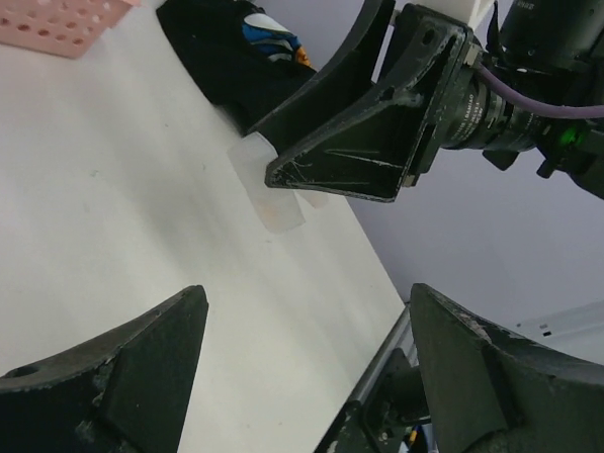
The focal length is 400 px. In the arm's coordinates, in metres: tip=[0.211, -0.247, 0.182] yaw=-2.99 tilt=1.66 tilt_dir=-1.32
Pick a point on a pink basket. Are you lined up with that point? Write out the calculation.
Pink basket: at (62, 27)
Where the gripper would land if it went straight down: (77, 421)
Gap right in the image ~ -0.150 m
Gap up in the image ~ 0.251 m
Image right, in the arm's axes = (cos(yaw), sin(yaw)) = (cos(-2.99), sin(-2.99)) = (-0.989, -0.151)
Image up, in the arm's axes = (-sin(yaw), cos(yaw)) = (0.151, -0.989)
Move = gap right * image right + gap up * image up = -0.150 * (-0.989, -0.151) + 0.251 * (0.151, -0.989) = (0.186, -0.226) m
Target = tip + move = (0.211, -0.247) + (0.186, -0.226) = (0.397, -0.473) m
Length of the move = sqrt(0.186**2 + (-0.226)**2) = 0.293 m
Lined up (within 0.02 m)? 0.293 >= 0.02, so no
